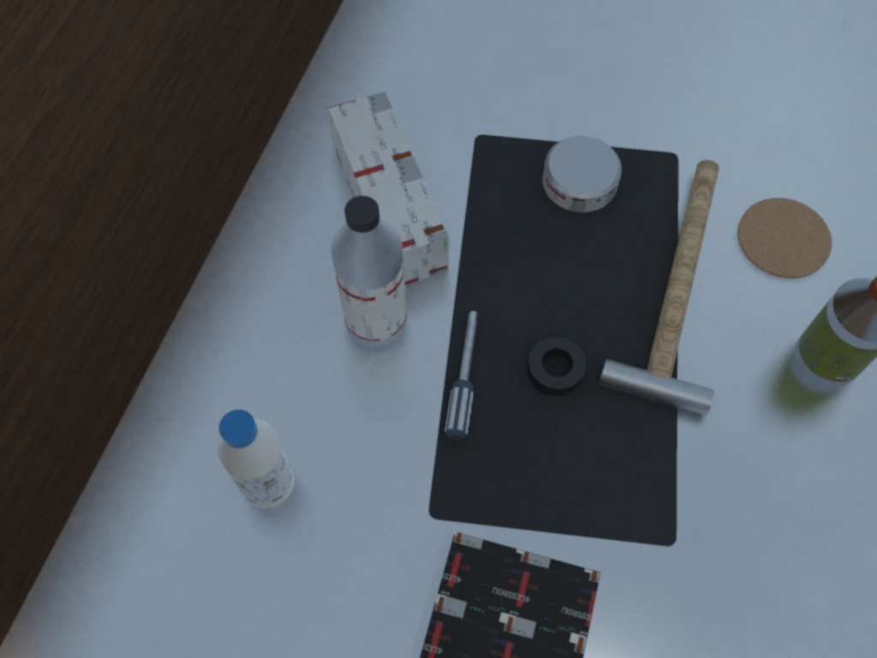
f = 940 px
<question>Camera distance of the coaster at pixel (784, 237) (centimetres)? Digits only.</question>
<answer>103.8</answer>
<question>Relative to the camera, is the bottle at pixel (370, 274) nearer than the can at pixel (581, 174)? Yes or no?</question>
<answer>Yes.</answer>
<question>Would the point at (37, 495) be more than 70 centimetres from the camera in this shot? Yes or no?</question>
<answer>Yes.</answer>
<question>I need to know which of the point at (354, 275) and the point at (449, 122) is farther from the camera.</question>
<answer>point at (449, 122)</answer>
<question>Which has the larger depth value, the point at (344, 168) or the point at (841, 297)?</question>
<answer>point at (344, 168)</answer>
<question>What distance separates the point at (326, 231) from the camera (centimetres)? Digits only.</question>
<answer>104.6</answer>
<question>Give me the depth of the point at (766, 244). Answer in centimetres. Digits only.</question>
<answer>103.4</answer>
